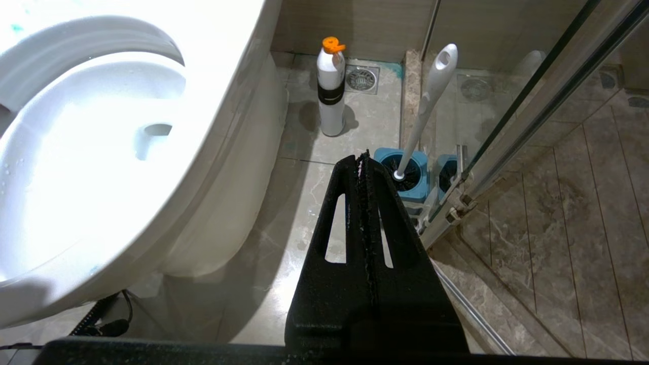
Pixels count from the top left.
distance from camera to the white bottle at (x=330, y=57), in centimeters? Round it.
Depth: 62cm.
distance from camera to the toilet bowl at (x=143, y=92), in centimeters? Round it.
Depth: 55cm.
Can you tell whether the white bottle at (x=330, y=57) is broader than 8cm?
no
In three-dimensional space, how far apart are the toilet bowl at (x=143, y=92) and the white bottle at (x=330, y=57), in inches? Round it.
Roughly 13in.
